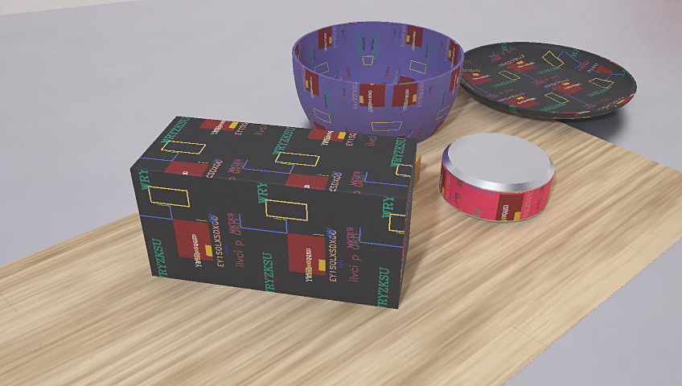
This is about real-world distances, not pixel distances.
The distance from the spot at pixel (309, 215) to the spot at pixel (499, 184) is 16 cm.
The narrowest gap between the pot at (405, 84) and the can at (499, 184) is 4 cm.
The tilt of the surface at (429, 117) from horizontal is 78 deg.
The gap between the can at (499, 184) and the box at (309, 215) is 5 cm.
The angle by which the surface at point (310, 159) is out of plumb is 90 deg.
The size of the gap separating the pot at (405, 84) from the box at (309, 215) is 11 cm.
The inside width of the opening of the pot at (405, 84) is 15 cm.
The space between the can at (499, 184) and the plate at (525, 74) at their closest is 8 cm.
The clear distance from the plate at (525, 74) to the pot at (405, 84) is 2 cm.
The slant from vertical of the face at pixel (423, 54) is 6 deg.
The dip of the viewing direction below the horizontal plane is 34 deg.
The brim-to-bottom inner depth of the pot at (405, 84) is 7 cm.
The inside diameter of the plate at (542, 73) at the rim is 18 cm.
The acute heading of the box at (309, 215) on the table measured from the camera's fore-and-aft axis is 80 deg.
